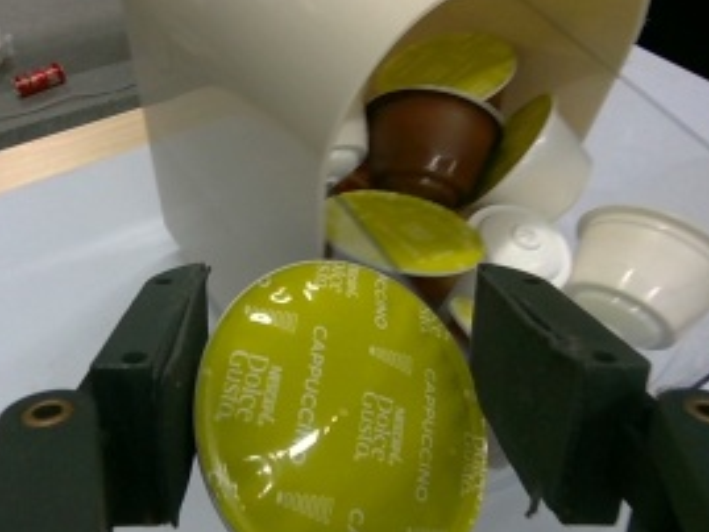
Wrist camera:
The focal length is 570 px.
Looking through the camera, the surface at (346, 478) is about 8.0 cm away.
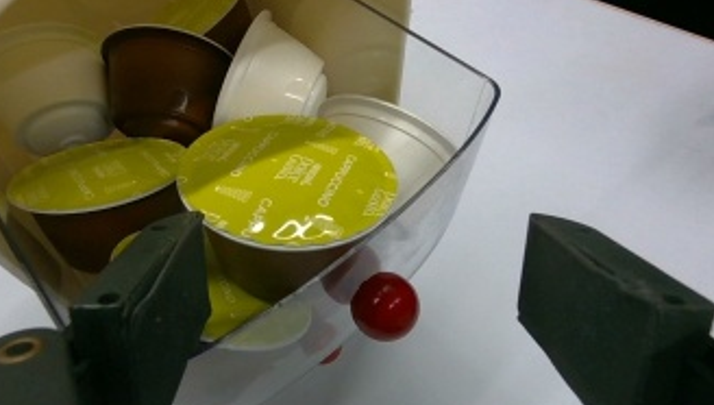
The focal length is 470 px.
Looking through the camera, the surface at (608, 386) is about 7.5 cm away.
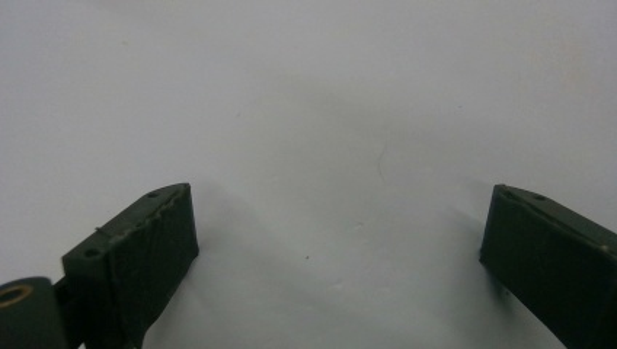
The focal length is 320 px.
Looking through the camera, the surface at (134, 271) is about 6.4 cm away.
